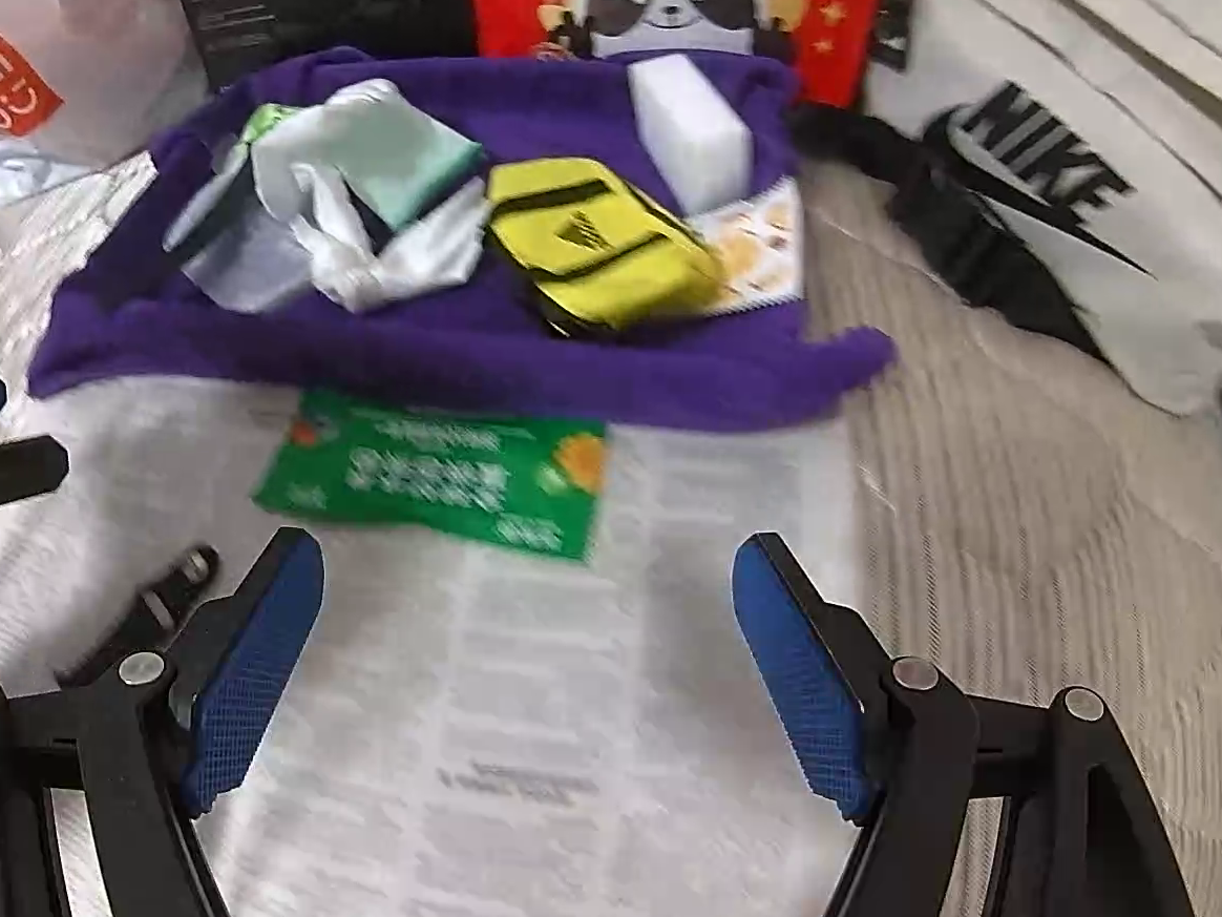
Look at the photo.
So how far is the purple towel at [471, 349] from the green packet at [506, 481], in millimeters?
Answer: They're about 48 mm apart.
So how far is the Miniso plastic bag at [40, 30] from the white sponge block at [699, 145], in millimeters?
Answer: They're about 405 mm apart.
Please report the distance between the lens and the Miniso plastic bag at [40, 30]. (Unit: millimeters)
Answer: It's 281 mm away.
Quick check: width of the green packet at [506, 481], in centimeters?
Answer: The green packet at [506, 481]: about 4.3 cm.
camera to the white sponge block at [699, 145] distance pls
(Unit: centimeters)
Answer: Estimated at 26.2 cm.
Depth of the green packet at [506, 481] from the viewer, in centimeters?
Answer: Around 22.7 cm.
